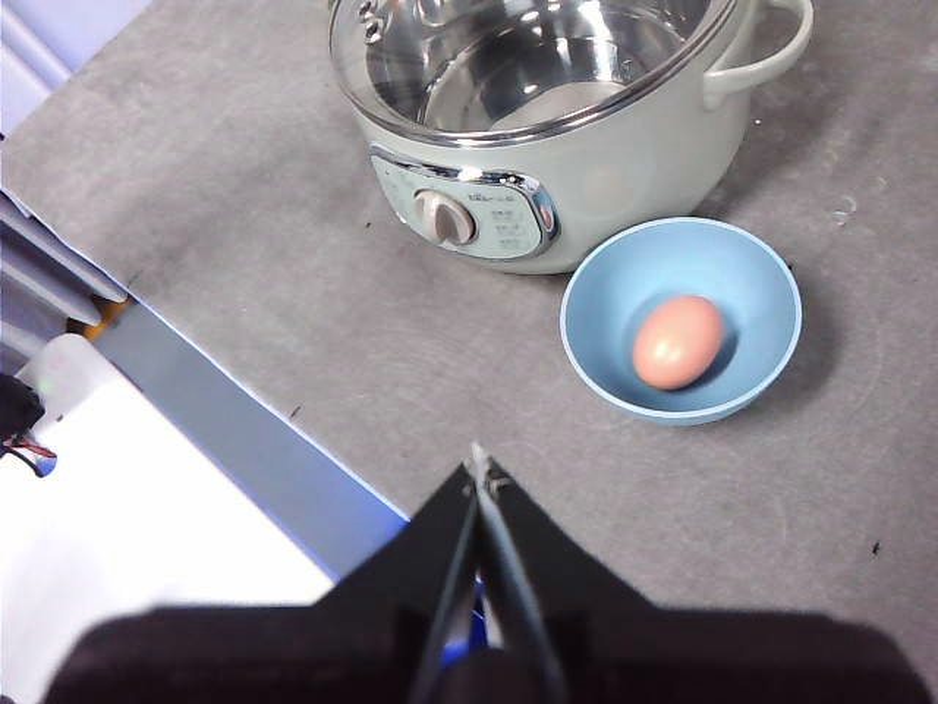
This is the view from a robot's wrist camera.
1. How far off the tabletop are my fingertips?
245 millimetres.
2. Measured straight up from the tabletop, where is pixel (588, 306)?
37 millimetres.
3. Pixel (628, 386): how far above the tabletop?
17 millimetres.
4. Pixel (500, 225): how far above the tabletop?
80 millimetres.
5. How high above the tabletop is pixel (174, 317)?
0 millimetres.
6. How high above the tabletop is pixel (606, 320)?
22 millimetres.
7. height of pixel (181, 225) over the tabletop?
0 millimetres.
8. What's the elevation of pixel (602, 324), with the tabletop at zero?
23 millimetres.
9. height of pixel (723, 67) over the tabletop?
117 millimetres.
